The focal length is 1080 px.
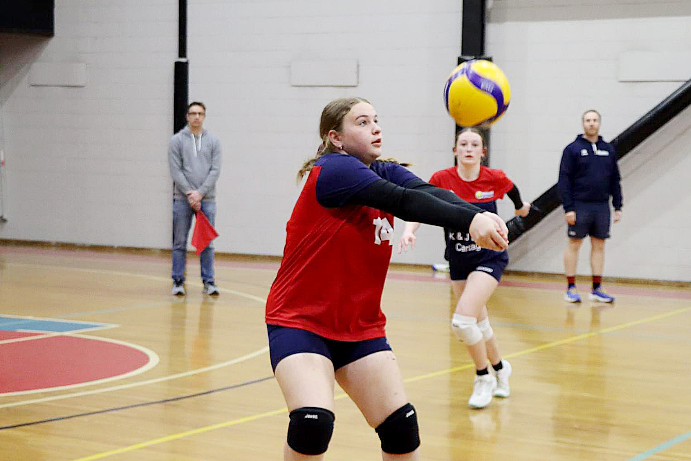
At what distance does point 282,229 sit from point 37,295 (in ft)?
16.5

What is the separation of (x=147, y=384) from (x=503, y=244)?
13.4ft

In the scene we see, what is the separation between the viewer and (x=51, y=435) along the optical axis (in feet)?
17.9

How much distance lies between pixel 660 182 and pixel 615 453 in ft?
27.3

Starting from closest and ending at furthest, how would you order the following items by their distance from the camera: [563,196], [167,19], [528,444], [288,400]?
1. [288,400]
2. [528,444]
3. [563,196]
4. [167,19]

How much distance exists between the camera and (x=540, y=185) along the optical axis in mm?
13767

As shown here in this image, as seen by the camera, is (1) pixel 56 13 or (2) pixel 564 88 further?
(1) pixel 56 13

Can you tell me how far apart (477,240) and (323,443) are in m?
0.84

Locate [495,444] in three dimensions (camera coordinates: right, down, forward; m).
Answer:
(0.76, 1.09, 5.45)

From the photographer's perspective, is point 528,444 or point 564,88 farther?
point 564,88

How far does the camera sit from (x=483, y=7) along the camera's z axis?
45.3ft

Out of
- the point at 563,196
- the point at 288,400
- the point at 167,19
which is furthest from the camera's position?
the point at 167,19

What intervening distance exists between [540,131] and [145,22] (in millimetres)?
6241

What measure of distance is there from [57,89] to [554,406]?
40.6ft

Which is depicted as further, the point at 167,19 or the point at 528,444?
the point at 167,19

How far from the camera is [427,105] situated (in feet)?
46.8

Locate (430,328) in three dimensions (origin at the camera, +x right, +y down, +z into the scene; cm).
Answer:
(73, 85, 930)

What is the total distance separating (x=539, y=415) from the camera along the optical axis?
614 centimetres

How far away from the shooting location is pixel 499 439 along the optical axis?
18.3 feet

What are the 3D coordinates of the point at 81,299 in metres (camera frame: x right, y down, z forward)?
(-2.60, 0.68, 10.69)

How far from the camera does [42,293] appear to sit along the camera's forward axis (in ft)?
36.2

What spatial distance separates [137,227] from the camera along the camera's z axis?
53.6 feet

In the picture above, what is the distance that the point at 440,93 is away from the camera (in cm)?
1429
